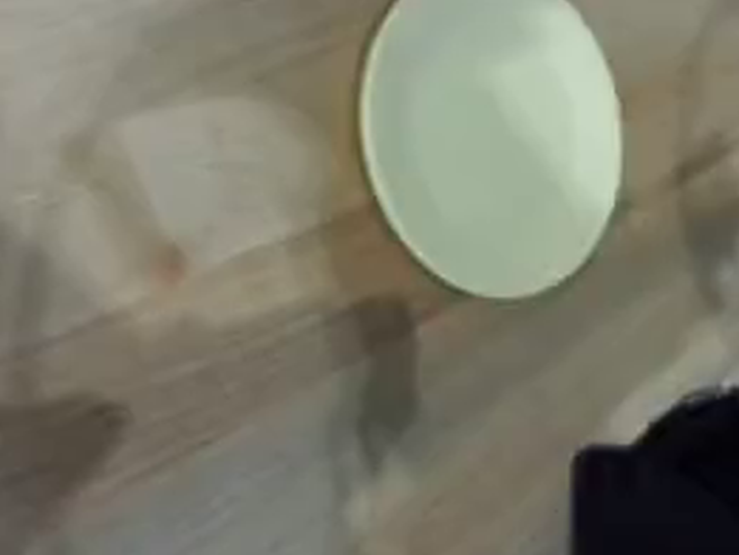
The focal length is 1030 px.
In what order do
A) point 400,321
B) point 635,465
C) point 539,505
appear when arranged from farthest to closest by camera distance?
point 539,505, point 400,321, point 635,465

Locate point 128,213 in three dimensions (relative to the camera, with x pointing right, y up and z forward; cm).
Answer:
(-6.3, 1.7, 29.5)

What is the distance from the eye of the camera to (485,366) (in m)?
0.361

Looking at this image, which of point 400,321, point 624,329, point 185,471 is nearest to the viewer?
point 185,471

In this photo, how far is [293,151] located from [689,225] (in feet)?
0.607

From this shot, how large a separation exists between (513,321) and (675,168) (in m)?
0.108

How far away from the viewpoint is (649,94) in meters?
0.408

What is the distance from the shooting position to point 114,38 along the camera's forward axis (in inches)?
11.59

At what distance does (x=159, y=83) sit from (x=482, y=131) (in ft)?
0.359

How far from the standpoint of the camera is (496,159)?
35.7 centimetres

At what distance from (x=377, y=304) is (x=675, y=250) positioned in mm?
148

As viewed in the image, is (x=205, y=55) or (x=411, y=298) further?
(x=411, y=298)

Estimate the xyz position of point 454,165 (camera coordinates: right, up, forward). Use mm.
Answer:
(29, 37, 348)

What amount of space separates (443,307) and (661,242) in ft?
0.376

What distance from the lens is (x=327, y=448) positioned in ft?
1.068

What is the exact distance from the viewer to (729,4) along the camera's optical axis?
437mm

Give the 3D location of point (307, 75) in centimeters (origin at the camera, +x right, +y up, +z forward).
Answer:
(-1.8, 6.1, 32.5)

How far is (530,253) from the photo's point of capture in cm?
36.3

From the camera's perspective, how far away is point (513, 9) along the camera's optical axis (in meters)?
0.360

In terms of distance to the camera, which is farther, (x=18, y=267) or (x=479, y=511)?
(x=479, y=511)

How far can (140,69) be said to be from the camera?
298 millimetres

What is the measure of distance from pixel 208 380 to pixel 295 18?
112 mm

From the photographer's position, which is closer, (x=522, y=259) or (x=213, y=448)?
(x=213, y=448)
